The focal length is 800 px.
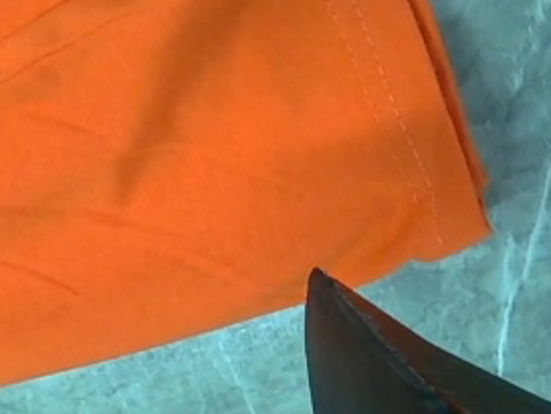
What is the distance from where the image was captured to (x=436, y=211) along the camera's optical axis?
8.66 inches

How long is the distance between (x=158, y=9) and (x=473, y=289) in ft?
0.388

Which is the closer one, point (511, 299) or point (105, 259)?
point (511, 299)

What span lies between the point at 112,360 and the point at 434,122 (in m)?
0.132

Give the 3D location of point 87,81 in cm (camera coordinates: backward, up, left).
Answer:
(-23.5, 3.8, 5.7)

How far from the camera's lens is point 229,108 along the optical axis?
8.95 inches

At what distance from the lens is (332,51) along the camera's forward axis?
214 mm

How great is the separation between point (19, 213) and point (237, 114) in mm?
83

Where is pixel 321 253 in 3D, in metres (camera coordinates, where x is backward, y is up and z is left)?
(-0.233, -0.013, -0.012)

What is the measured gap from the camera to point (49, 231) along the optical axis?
0.829ft

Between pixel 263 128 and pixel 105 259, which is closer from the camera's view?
pixel 263 128

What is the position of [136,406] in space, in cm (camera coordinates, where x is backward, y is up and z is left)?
(-26.9, -6.8, 4.8)

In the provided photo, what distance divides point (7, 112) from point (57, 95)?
19 millimetres

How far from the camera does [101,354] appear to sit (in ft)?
0.863

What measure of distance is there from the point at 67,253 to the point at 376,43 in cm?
11.8

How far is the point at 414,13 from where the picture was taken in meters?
0.209

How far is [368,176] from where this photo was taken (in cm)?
22.4

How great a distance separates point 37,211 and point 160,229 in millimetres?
43

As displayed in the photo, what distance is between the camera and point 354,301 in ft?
0.417

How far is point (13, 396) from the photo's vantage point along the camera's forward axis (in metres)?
0.280
